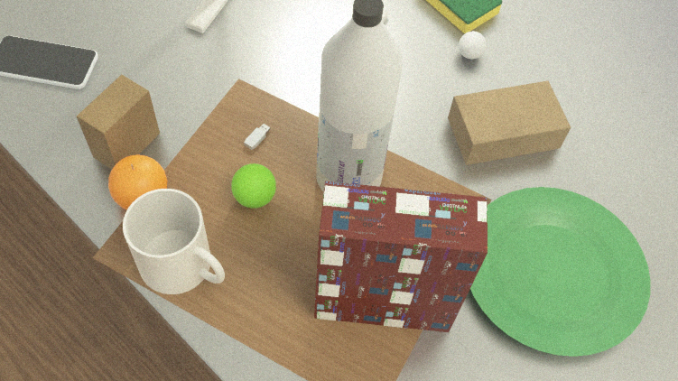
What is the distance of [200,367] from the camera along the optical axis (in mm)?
1480

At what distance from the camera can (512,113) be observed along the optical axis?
1017mm

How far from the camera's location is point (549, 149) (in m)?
1.047

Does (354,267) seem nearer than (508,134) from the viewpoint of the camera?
Yes

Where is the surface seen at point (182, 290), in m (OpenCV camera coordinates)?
(-0.188, 0.120, 0.907)

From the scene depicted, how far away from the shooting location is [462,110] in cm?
101.5

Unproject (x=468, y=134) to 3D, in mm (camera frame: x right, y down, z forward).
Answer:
(169, -73, 1000)

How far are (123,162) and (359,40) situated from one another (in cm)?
35.3

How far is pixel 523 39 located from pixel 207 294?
0.613 metres

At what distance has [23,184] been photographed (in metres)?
1.673

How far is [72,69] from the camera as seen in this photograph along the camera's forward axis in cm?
107.2

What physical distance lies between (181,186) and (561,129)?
19.94 inches

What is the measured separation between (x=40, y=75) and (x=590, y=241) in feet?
2.566

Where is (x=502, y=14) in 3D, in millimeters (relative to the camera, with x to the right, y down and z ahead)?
(252, -271, 1179)

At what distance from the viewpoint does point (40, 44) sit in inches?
43.03

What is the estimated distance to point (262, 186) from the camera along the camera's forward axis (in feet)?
3.076

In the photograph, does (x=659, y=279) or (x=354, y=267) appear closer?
(x=354, y=267)

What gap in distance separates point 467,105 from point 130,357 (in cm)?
86.5

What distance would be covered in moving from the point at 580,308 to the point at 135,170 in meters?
0.566

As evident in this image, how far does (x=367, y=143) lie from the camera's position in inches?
34.48
